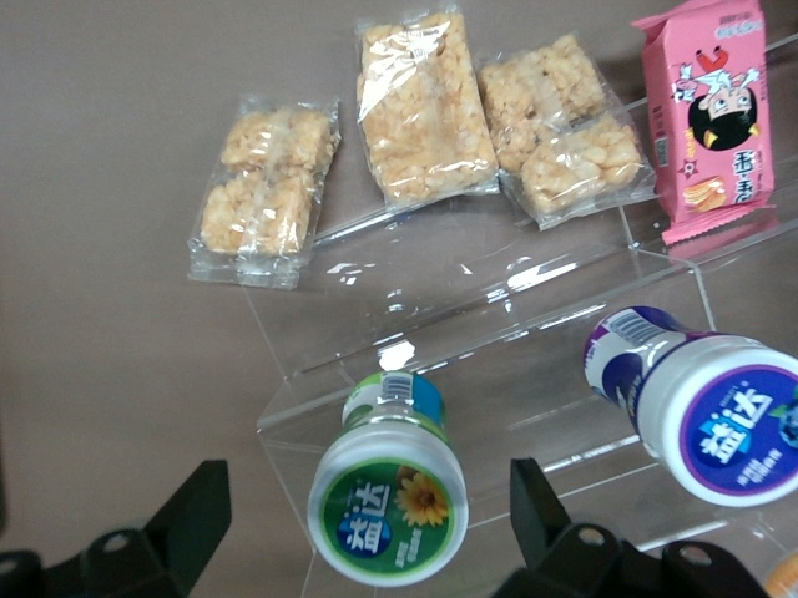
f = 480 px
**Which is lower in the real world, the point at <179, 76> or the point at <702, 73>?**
The point at <179, 76>

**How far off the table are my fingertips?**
17.4 cm

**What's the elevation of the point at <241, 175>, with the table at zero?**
3.6 cm

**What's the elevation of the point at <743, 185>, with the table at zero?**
6.4 cm

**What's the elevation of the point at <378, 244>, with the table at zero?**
0.0 cm

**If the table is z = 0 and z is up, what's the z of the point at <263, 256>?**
5.1 cm

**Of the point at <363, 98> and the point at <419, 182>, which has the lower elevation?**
The point at <363, 98>

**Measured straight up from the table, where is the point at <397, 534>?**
17.2 cm

